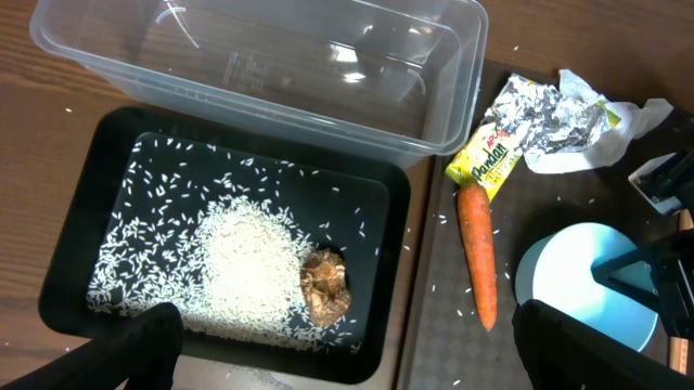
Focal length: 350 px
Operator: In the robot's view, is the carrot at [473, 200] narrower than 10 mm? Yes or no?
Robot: no
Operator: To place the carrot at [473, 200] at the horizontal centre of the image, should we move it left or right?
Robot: left
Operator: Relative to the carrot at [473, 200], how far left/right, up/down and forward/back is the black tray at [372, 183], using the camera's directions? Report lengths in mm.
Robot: left: 91 mm; up: 17 mm; forward: 21 mm
